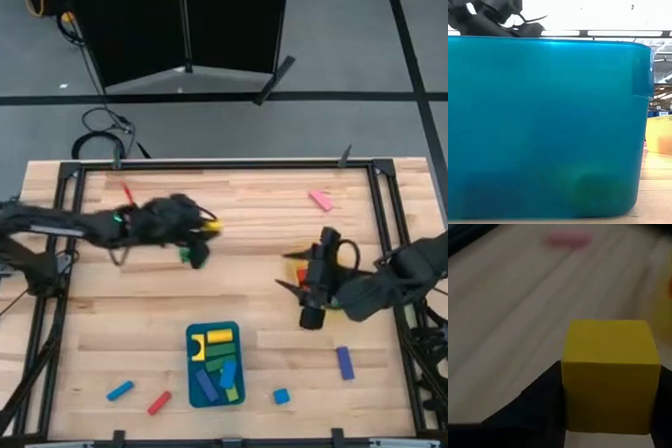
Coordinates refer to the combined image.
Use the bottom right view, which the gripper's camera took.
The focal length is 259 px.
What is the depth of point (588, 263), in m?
0.411
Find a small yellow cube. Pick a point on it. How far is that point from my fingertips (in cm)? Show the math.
Where the fingertips would meet: pixel (608, 375), depth ~ 11.0 cm
Small yellow cube: pixel (610, 375), depth ~ 8.1 cm
Ahead = object depth - fingertip depth = 8.1 - 11.0 = -2.9 cm
Right of the fingertips ~ -0.2 cm
Down from the fingertips ~ -0.5 cm
Distance = sqrt(ahead**2 + right**2 + down**2) = sqrt((-2.9)**2 + (-0.2)**2 + (-0.5)**2) = 2.9 cm
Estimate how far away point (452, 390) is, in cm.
25.3
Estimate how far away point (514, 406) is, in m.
0.068
